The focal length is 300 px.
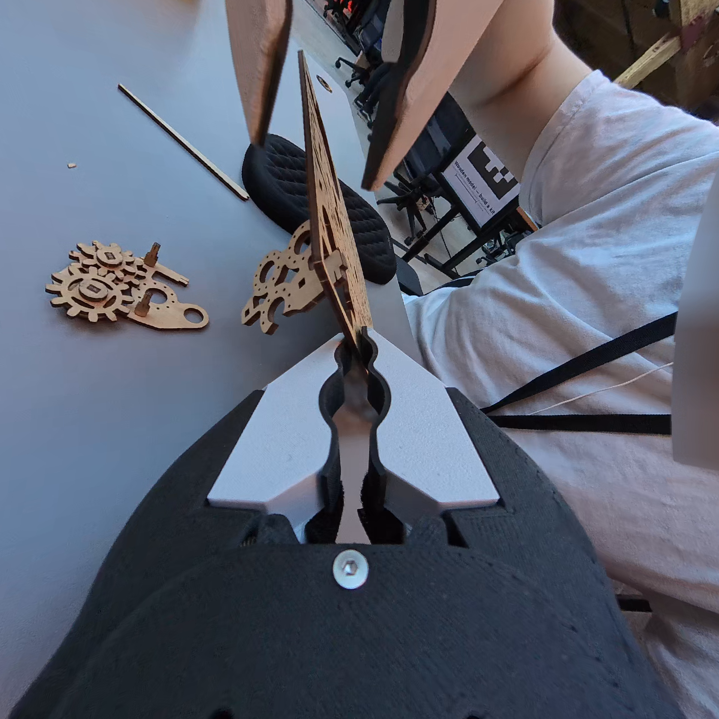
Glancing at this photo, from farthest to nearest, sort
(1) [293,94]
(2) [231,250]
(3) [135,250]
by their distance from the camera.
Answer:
(1) [293,94]
(2) [231,250]
(3) [135,250]

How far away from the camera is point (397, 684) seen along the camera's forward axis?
39 mm

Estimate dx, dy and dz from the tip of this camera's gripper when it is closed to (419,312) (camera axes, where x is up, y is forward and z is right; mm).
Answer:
(52, 275, 86)

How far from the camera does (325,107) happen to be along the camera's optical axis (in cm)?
49.3

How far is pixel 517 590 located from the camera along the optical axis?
48 mm

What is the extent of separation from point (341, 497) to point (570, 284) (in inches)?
11.48

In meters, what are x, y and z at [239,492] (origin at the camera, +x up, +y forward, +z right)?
(-0.029, 0.066, -0.026)

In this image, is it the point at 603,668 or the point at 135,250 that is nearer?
the point at 603,668

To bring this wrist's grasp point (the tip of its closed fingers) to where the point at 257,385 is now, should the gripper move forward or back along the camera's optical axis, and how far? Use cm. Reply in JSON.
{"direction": "forward", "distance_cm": 2.8}

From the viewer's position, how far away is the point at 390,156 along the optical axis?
0.095 meters

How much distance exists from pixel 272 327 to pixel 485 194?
89.9 centimetres

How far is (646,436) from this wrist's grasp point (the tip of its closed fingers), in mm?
260

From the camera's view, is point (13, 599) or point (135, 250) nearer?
point (13, 599)

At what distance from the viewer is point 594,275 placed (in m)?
0.280

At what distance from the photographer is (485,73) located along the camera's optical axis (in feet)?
0.939

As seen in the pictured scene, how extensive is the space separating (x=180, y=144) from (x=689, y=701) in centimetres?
52.3

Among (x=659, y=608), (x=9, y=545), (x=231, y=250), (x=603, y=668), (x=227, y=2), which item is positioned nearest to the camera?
(x=603, y=668)

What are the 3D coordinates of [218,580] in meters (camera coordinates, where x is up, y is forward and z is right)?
(-0.036, 0.049, -0.023)

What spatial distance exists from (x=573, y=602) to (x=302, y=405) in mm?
70

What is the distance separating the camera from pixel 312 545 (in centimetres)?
5.3

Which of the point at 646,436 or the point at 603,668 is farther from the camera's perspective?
the point at 646,436

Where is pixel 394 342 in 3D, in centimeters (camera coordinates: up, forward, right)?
(1.7, 30.6, 3.6)

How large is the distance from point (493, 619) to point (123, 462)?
14.1cm

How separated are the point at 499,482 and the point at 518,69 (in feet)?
1.288

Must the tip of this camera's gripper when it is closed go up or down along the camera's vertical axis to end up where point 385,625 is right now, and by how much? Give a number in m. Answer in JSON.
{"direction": "down", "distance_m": 0.053}

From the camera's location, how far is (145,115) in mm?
221

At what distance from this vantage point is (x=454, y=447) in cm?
7.6
